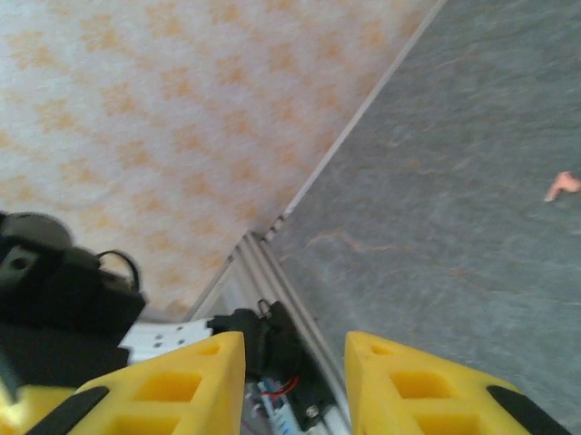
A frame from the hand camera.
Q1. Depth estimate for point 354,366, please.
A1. Approximately 8.0 centimeters.

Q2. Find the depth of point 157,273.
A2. Around 75.0 centimeters.

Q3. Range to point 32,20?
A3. Roughly 47.8 centimeters.

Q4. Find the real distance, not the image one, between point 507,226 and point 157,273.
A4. Best guess: 64.7 centimeters.

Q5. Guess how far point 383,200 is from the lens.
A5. 53.6 centimeters from the camera.

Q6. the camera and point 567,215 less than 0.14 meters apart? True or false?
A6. false

